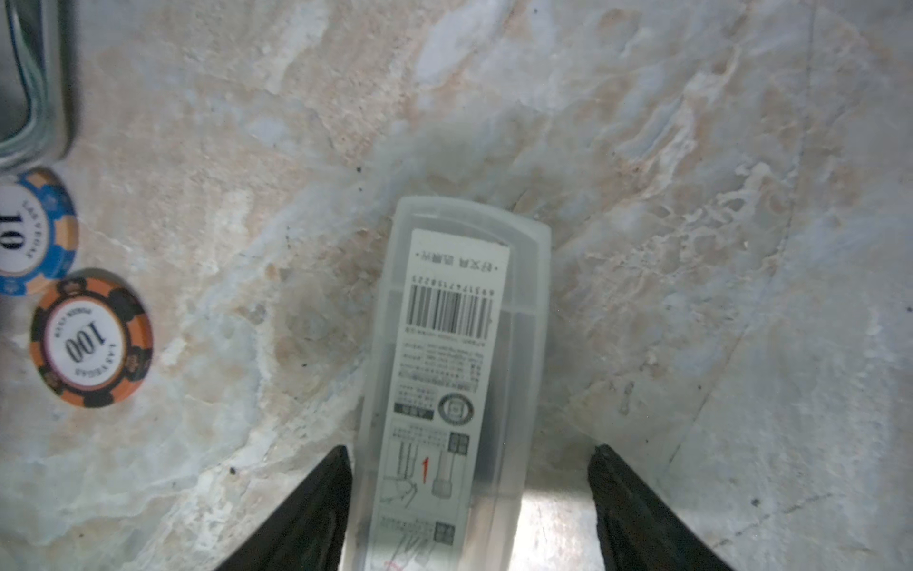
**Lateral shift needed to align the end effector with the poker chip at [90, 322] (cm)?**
Looks like 12 centimeters left.

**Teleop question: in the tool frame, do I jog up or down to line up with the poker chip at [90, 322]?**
Go up.

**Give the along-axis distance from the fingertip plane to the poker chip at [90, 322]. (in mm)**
I'd say 23 millimeters.

